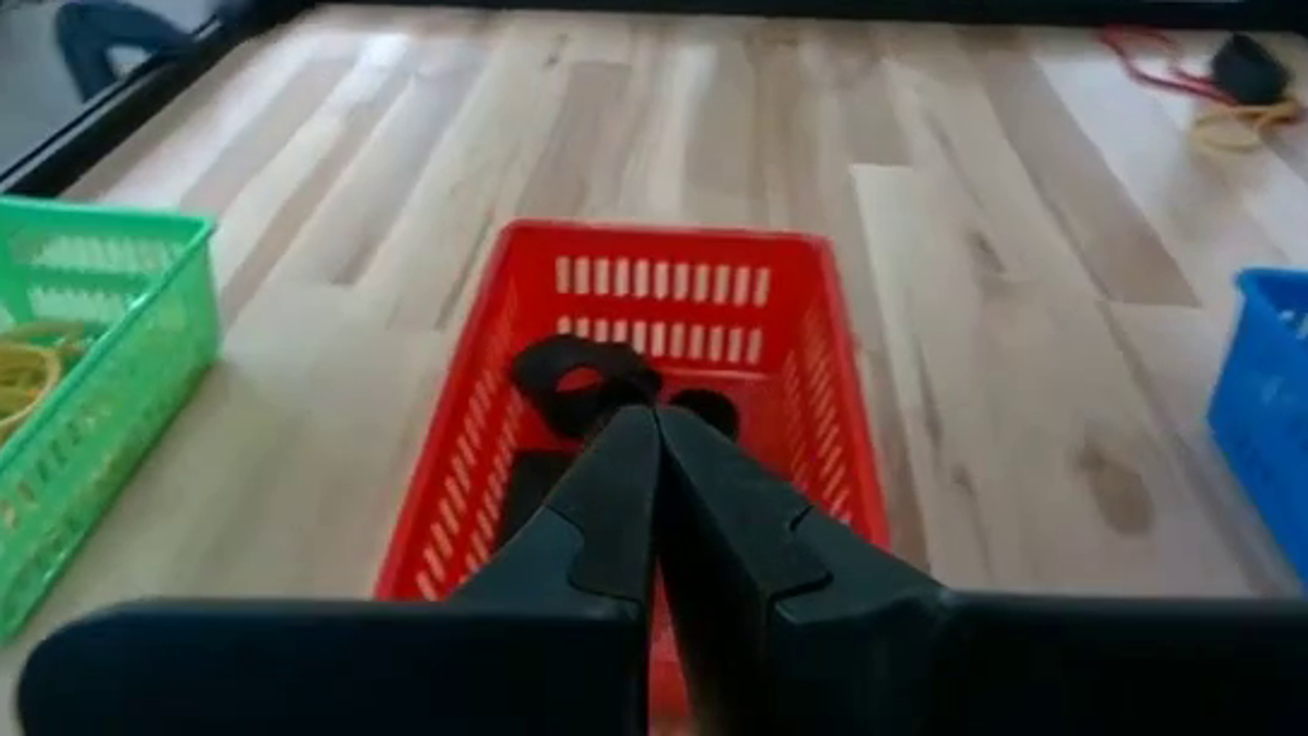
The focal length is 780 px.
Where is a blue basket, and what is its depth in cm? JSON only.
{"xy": [1282, 407], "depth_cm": 22.5}
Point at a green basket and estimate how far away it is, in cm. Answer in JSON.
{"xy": [3, 263], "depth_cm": 30.4}
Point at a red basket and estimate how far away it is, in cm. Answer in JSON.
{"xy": [720, 299], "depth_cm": 27.7}
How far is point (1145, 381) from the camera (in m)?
0.29
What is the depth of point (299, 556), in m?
0.24
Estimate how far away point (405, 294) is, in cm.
33.5
